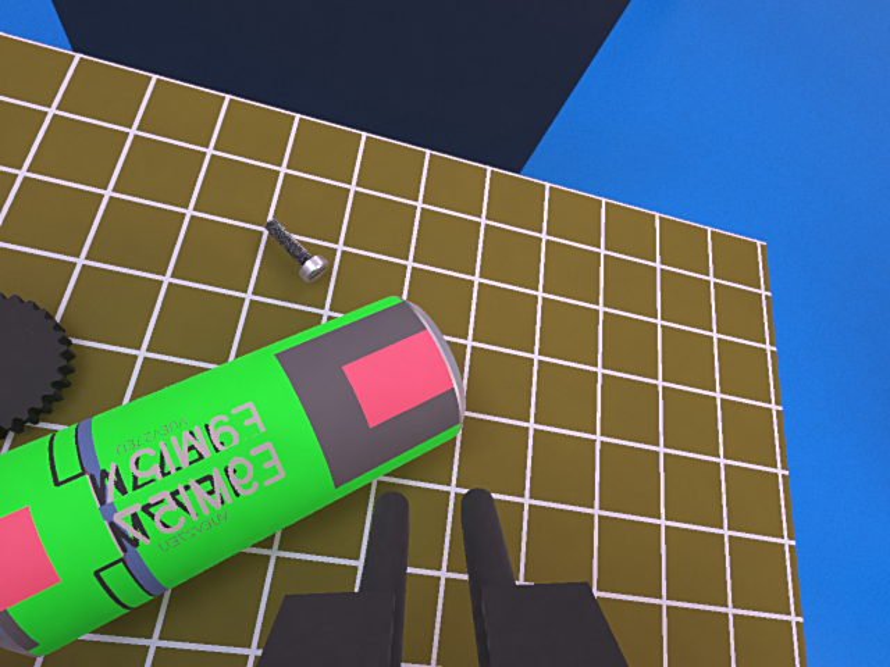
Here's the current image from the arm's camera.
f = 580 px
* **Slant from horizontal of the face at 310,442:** 22°
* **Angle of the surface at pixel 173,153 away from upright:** 90°
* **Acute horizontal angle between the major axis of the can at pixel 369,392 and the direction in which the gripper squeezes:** 27°
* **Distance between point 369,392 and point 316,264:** 74 mm
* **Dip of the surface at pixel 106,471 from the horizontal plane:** 11°
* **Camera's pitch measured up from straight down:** 25°
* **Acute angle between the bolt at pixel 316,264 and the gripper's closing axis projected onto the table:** 46°
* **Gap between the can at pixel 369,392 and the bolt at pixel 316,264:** 29 mm
